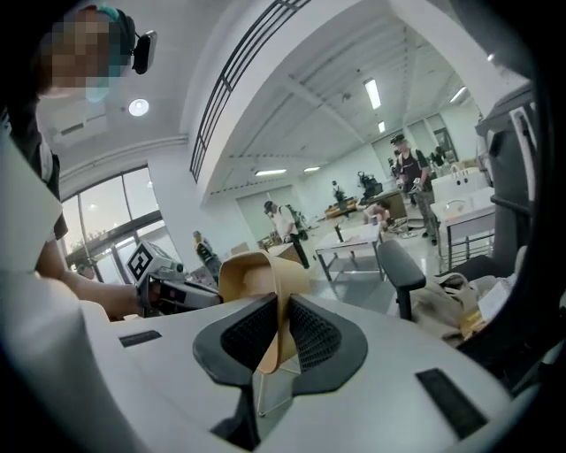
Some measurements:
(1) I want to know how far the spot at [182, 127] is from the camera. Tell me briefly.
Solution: Roughly 9.2 ft.
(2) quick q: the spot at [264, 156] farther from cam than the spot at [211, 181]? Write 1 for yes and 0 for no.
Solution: 1
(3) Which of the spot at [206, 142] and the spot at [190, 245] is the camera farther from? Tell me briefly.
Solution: The spot at [190, 245] is the more distant one.
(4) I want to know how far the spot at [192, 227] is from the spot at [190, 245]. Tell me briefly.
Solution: Just about 1.7 ft.
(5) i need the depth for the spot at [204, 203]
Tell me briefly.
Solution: It's roughly 11.9 ft from the lens.
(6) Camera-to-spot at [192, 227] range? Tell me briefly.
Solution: The spot at [192, 227] sits about 11.3 ft away.
